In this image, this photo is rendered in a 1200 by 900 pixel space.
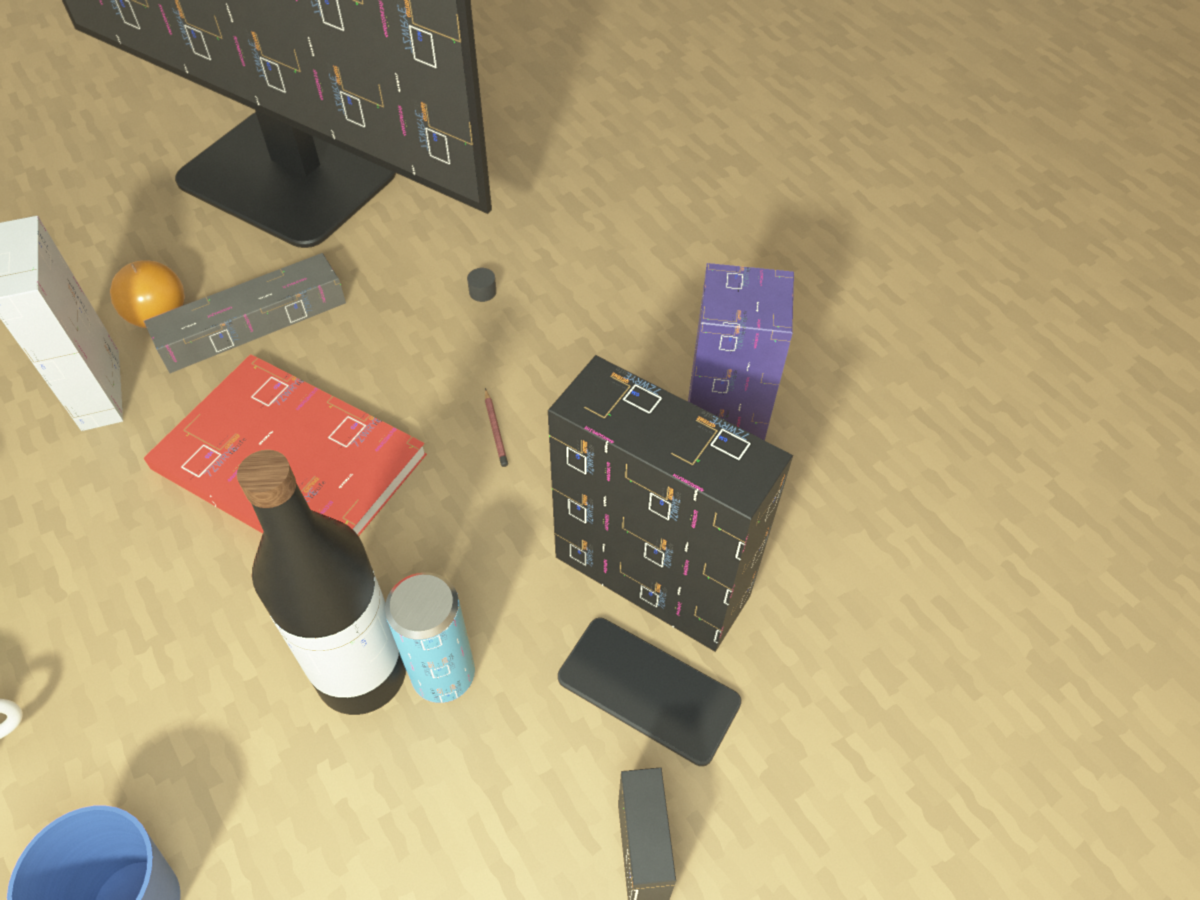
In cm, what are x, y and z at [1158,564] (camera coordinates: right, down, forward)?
(50.3, 10.3, 88.5)

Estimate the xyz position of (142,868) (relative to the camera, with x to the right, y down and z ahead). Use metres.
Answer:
(-0.338, 0.309, 0.725)

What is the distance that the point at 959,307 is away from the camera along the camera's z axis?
3.483 ft

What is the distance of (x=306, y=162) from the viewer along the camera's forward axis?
114.5 cm

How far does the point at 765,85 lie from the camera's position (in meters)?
1.283

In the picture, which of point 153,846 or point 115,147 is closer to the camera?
point 153,846

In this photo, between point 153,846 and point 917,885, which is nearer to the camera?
point 153,846

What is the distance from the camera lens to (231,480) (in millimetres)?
902

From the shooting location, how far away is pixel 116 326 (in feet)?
3.388

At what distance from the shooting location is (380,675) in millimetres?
762

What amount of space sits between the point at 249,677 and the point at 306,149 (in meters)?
0.627

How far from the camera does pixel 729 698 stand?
2.625 feet

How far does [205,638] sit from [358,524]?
0.158 meters

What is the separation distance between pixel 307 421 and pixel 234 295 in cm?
17.5

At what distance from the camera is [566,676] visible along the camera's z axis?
0.809 metres

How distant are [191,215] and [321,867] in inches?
29.61

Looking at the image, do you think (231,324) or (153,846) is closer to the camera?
(153,846)

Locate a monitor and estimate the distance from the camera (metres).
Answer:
(322,87), 1.001 metres
